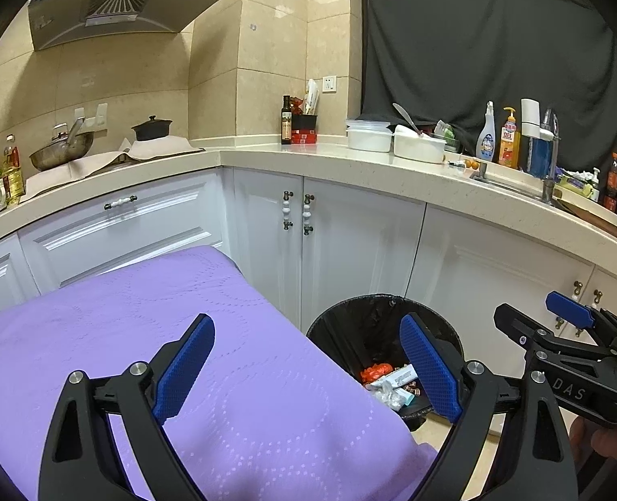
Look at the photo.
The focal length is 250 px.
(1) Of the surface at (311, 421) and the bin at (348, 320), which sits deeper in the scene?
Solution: The bin at (348, 320).
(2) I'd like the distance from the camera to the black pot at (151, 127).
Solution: Approx. 80.0 centimeters.
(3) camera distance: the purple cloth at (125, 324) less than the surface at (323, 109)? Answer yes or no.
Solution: Yes.
